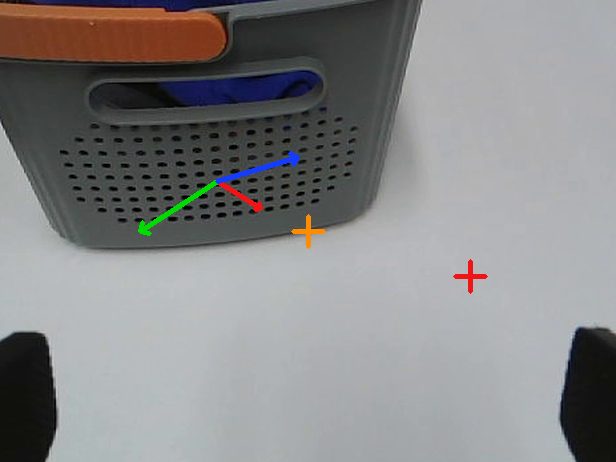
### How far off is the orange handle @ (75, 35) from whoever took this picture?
29.2 centimetres

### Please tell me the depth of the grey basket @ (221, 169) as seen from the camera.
38.6 centimetres

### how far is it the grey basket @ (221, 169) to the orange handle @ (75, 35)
11.9 centimetres

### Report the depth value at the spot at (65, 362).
39.7 centimetres

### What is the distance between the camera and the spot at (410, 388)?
39.4 centimetres

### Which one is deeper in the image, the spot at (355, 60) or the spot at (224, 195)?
the spot at (224, 195)

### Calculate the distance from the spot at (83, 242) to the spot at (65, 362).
8.1 centimetres

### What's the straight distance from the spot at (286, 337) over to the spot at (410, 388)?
8.1 centimetres

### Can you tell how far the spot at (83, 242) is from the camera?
43.6 centimetres

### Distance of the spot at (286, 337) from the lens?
41.2 centimetres

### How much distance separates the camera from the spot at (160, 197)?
40.0 centimetres

